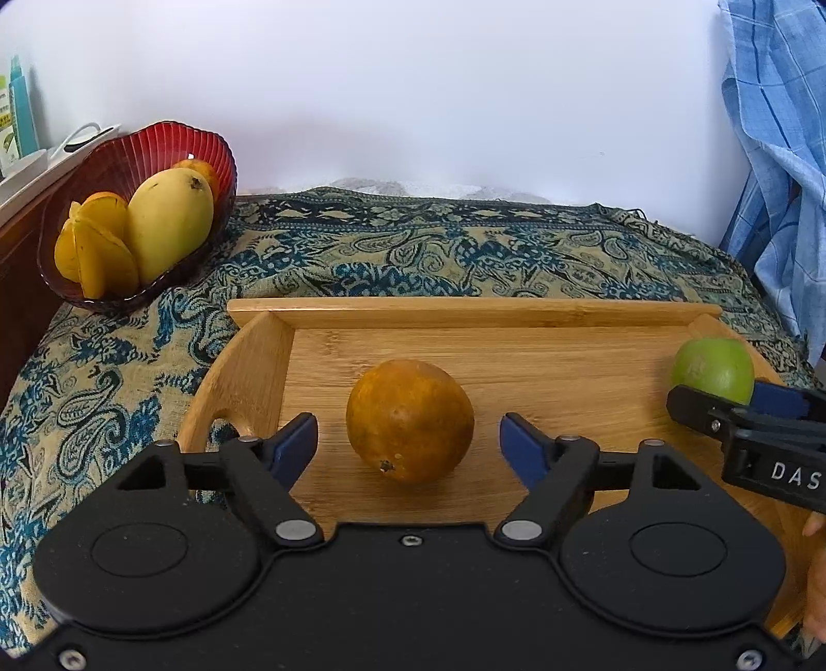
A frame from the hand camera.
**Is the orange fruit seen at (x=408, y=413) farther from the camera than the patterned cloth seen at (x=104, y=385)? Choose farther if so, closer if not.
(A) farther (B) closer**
(B)

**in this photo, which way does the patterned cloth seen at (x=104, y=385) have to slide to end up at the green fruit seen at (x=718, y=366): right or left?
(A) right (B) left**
(A)

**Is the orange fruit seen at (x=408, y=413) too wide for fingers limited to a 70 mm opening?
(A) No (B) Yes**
(A)

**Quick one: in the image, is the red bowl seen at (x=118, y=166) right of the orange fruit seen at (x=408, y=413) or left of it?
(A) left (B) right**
(A)

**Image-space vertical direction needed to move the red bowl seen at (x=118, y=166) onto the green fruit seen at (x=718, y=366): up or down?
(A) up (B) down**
(B)

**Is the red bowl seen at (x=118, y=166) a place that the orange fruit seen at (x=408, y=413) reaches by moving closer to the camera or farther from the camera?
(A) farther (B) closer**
(A)

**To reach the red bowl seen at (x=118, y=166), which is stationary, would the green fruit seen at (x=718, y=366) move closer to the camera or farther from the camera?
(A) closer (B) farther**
(B)

